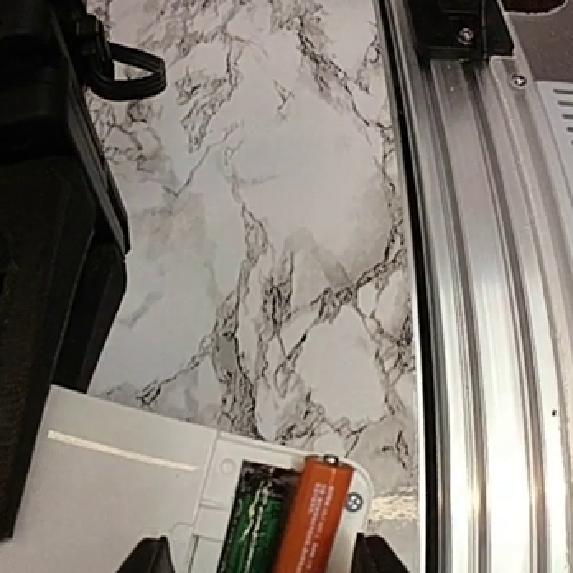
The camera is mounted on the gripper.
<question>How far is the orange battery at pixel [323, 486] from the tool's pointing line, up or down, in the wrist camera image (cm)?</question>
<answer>0.7 up</answer>
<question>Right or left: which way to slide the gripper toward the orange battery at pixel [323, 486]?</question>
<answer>right</answer>
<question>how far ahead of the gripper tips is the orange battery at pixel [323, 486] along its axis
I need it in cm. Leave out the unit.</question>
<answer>1.3</answer>
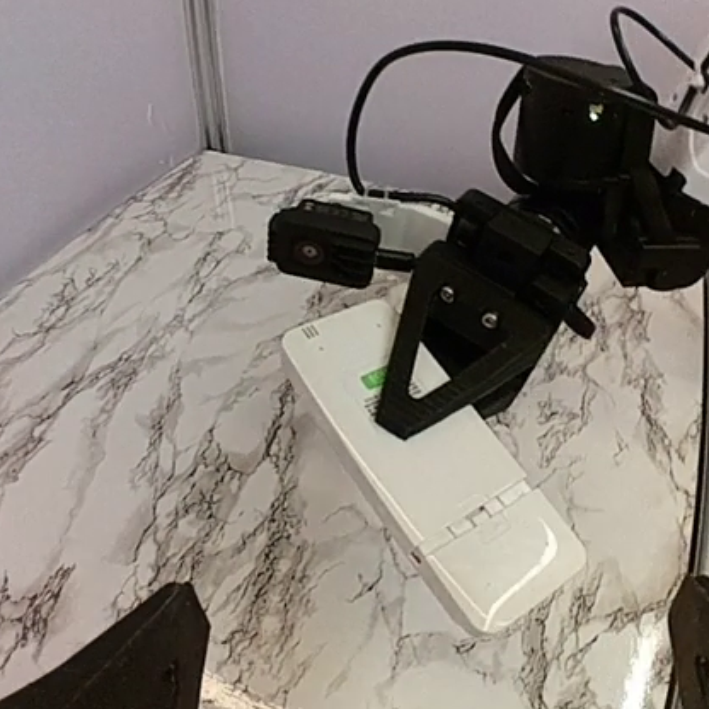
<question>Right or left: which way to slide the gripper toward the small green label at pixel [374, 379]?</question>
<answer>left</answer>
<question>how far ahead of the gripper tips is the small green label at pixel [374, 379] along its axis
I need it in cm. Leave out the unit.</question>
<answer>13.3</answer>
